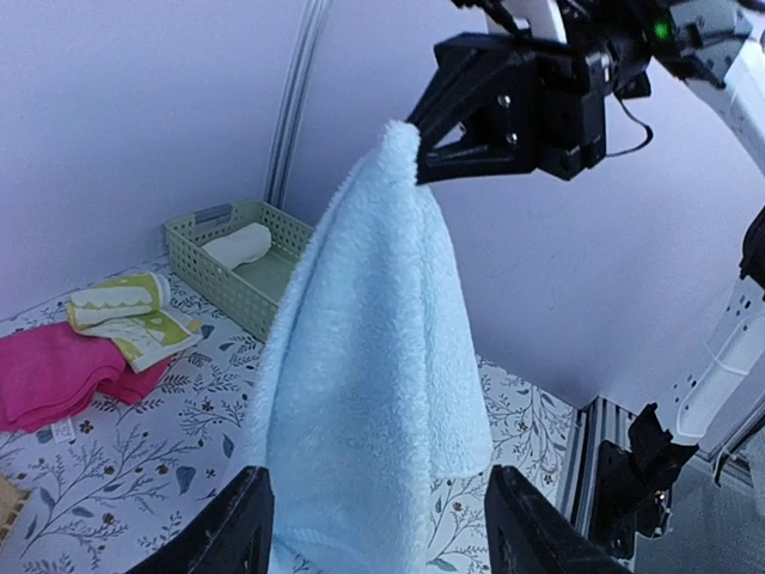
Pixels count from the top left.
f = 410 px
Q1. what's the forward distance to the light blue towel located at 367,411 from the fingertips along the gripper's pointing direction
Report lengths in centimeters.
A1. Around 7.0 cm forward.

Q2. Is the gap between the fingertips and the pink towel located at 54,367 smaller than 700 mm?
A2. Yes

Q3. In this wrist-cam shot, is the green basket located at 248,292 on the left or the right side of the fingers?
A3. Left, I think.

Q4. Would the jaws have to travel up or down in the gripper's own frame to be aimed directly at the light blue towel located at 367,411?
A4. Move the gripper down.

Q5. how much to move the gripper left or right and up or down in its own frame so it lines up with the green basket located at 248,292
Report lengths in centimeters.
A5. You'd move 16.8 cm left and 14.0 cm down.

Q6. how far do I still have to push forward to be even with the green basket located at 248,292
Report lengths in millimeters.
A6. It's 383 mm.

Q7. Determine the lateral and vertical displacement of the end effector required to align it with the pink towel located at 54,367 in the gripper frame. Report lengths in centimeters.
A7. Go 36.5 cm left and 15.1 cm down.

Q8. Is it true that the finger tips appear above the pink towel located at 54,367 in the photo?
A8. No.

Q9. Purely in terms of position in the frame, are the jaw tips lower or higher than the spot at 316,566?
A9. The jaw tips are higher in the frame.

